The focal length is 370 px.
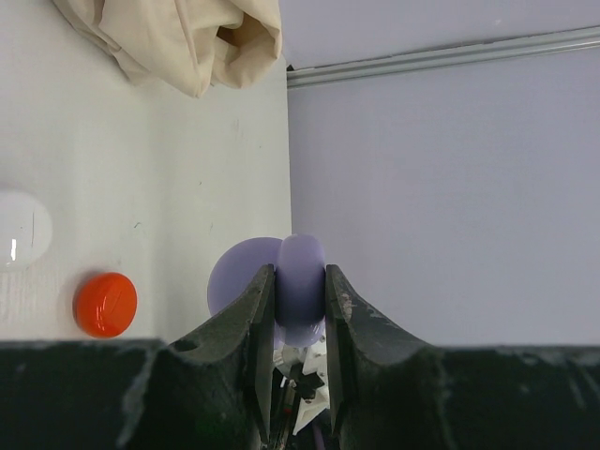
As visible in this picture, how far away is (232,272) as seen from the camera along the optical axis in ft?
0.507

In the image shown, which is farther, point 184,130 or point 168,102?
point 184,130

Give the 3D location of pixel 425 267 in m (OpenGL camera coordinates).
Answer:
(0.260, -0.095, -0.798)

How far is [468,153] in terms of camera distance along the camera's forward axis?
0.787m

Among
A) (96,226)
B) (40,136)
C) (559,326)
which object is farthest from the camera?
(559,326)

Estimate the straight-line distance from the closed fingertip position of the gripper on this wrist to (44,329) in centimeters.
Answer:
19.3

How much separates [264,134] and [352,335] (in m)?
0.620

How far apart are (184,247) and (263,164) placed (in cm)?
29.4

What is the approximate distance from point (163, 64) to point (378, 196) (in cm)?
62.6

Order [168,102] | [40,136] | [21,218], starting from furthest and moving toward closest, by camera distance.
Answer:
[168,102], [40,136], [21,218]

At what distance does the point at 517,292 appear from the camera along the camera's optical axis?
29.42 inches

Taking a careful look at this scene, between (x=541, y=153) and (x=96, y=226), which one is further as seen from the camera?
(x=541, y=153)

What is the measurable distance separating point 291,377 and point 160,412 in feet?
0.794

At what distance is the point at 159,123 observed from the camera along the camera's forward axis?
14.24 inches

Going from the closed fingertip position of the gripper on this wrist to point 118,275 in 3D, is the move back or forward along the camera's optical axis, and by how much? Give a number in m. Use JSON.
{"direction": "forward", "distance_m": 0.129}

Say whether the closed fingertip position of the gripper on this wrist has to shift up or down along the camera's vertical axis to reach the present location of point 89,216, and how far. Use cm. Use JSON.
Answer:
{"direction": "up", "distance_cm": 2.5}

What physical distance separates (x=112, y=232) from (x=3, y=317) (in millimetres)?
100

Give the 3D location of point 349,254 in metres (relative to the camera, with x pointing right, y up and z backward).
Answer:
(0.099, -0.070, -0.843)

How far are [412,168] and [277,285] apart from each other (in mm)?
736

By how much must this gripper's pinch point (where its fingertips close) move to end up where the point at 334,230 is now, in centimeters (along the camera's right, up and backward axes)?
(6.8, 0.5, -70.5)

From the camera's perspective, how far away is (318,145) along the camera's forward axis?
875 millimetres

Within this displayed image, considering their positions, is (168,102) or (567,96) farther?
(567,96)

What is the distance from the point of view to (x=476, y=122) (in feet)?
2.576

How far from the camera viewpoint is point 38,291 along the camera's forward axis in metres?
0.231

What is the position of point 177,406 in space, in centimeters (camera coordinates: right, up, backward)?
(-1.5, -2.2, -4.3)

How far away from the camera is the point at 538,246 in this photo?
0.742 m

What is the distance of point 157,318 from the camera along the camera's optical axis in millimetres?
345
